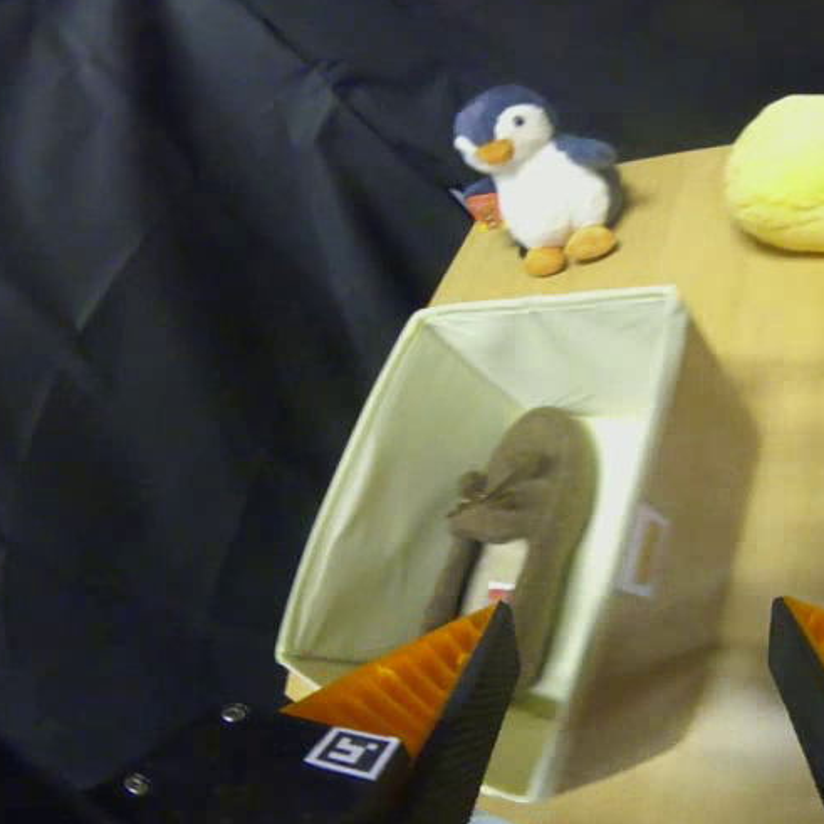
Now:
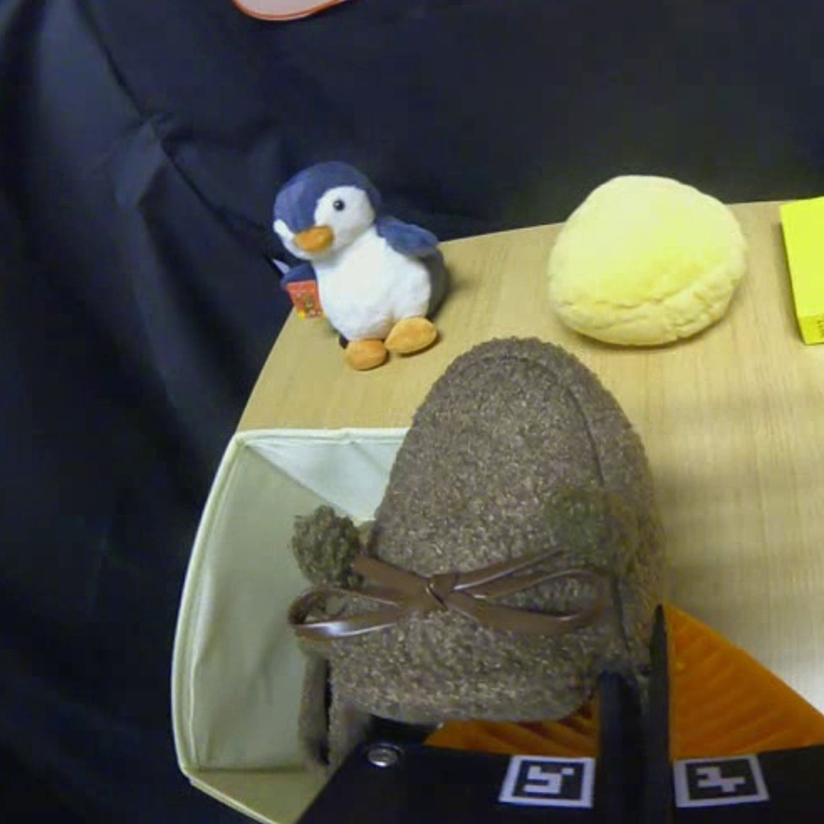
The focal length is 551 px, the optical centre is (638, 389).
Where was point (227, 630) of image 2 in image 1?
[376, 507]
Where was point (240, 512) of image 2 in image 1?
[410, 390]
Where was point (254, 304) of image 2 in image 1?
[432, 232]
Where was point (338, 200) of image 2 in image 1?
[517, 116]
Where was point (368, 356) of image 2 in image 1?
[546, 263]
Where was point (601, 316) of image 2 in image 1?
[778, 217]
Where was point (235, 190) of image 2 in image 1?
[411, 127]
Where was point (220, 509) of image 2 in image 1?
[391, 386]
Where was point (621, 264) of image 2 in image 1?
[799, 166]
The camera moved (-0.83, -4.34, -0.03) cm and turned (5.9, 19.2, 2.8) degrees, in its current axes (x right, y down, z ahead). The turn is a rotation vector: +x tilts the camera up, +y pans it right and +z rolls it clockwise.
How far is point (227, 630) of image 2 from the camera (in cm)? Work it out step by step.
Same point in image 1: (376, 507)
Lens distortion: too large to triangulate
Depth by eye: about 23.1 cm
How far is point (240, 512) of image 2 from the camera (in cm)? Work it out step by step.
Same point in image 1: (410, 390)
Lens distortion: too large to triangulate
Depth by eye: about 26.2 cm
